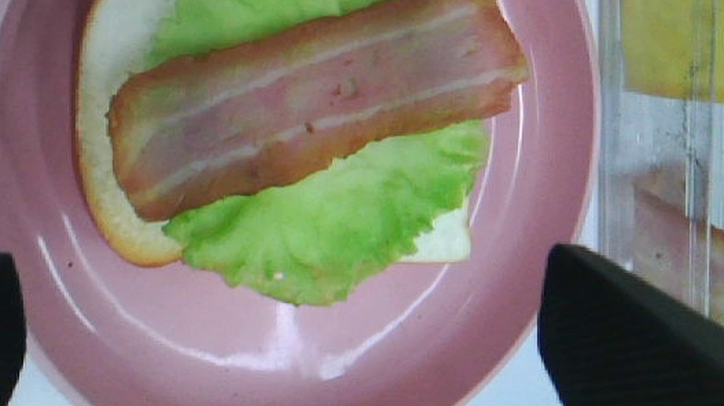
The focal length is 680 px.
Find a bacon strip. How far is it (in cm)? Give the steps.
Position in the image: (252, 115)
Endpoints: (292, 28), (332, 157)
Size in the image = √((332 - 292)² + (157 - 28)²) = 135 px
True size ≈ 4.1 cm
Distance = focal length × true size / size in the image = 680 × 4.1 / 135 = 20.7 cm
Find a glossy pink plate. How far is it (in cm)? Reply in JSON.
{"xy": [221, 379], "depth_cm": 22.5}
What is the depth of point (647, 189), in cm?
27.2
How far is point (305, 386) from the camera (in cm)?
23.6
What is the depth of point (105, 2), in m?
0.18
